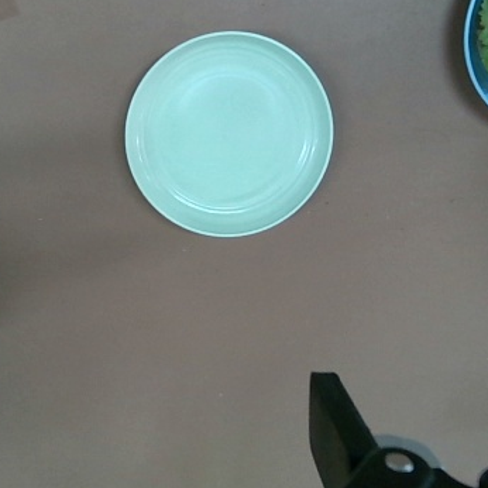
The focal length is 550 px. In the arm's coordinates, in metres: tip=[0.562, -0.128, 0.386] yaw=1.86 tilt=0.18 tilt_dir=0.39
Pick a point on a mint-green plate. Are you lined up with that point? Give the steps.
Mint-green plate: at (230, 116)
Going straight down, the gripper lands at: (168, 137)
Offset right in the image ≈ 0.061 m
Offset up in the image ≈ 0.019 m
Image right, in the arm's axes = (cos(yaw), sin(yaw)) = (cos(1.86), sin(1.86)) = (-0.285, 0.958)
Image up, in the arm's axes = (-sin(yaw), cos(yaw)) = (-0.958, -0.285)
Move = offset right × image right + offset up × image up = 0.061 × (-0.285, 0.958) + 0.019 × (-0.958, -0.285) = (-0.036, 0.053) m
Target = tip + move = (0.562, -0.128) + (-0.036, 0.053) = (0.526, -0.075) m
Length of the move = √((-0.036)² + 0.053²) = 0.064 m
Lined up (within 0.02 m)? 0.064 ≥ 0.02, so no
